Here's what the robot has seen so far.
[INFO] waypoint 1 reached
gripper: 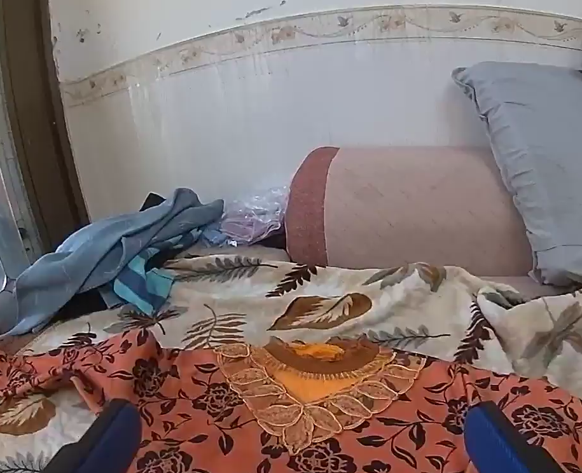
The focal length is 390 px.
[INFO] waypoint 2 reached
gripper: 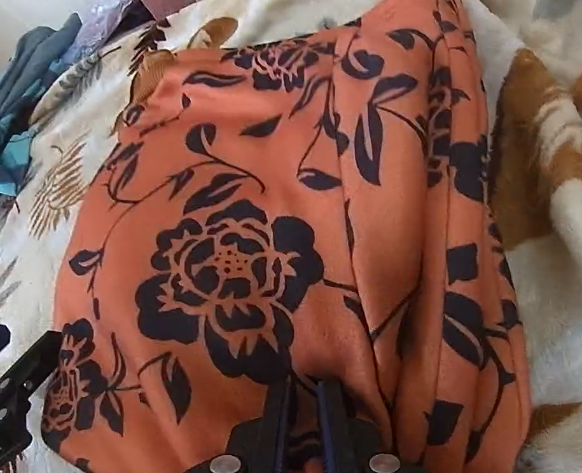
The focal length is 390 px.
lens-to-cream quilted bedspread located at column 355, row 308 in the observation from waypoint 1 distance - 642 millimeters
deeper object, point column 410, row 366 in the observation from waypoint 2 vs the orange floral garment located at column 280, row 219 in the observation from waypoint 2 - the orange floral garment located at column 280, row 219 in the observation from waypoint 2
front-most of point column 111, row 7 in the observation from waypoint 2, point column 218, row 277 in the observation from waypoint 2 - point column 218, row 277 in the observation from waypoint 2
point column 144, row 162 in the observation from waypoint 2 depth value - 200 millimeters
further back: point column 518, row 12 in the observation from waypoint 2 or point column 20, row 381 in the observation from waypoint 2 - point column 518, row 12 in the observation from waypoint 2
